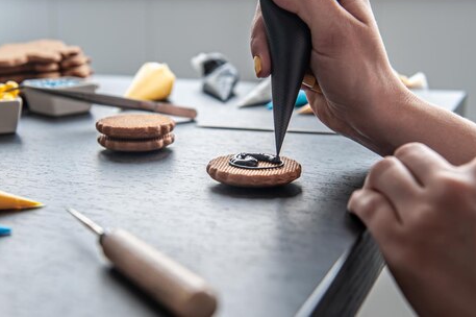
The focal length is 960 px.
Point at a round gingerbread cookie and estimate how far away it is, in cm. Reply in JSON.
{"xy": [253, 175], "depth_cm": 61.2}
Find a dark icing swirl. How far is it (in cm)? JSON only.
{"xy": [255, 161], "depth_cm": 63.8}
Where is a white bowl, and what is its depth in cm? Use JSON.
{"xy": [56, 101], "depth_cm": 86.3}
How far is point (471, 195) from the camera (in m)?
0.52
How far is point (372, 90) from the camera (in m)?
0.67
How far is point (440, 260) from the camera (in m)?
0.53
